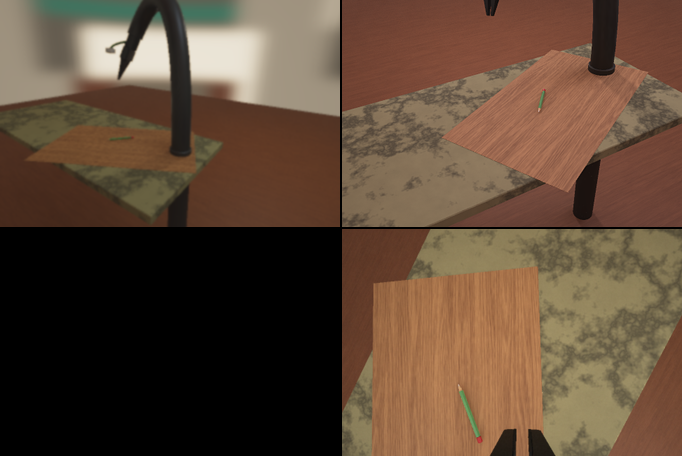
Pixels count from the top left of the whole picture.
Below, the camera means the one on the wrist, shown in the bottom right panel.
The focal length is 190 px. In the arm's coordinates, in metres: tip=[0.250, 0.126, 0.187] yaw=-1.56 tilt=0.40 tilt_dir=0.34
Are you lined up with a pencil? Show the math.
Pencil: at (470, 415)
Spot straight below the gripper: (538, 389)
Gap right in the picture ≈ -0.131 m
Gap up in the picture ≈ -0.053 m
Picture right, in the arm's axes = (cos(yaw), sin(yaw)) = (cos(-1.56), sin(-1.56)) = (0.011, -1.000)
Picture up, in the arm's axes = (-sin(yaw), cos(yaw)) = (1.000, 0.011)
Move = gap right × picture right + gap up × picture up = -0.131 × (0.011, -1.000) + (-0.053) × (1.000, 0.011) = (-0.054, 0.130) m
New position = tip + move = (0.250, 0.126) + (-0.054, 0.130) = (0.196, 0.256) m
Distance to move = √((-0.054)² + 0.130²) = 0.141 m
Lined up (within 0.02 m)? 0.141 ≥ 0.02, so no
